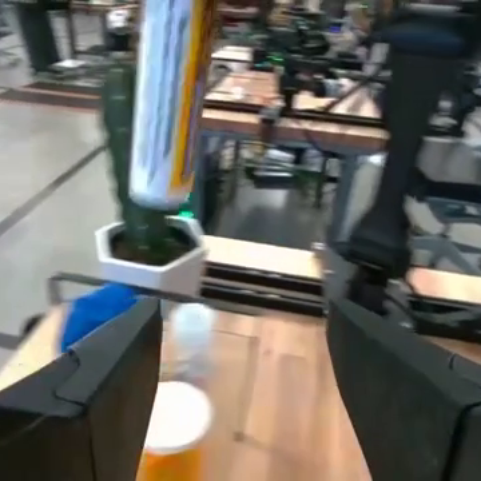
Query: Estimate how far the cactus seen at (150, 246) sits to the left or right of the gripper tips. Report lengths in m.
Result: I'd say 0.091 m to the left.
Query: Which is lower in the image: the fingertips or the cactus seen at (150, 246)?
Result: The fingertips are lower in the image.
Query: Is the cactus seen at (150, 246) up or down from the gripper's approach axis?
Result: Go down.
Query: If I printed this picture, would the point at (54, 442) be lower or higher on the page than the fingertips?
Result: In the picture, the point at (54, 442) appears lower than the fingertips.
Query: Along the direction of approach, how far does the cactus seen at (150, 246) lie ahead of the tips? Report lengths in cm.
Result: 40.9 cm along the approach axis.
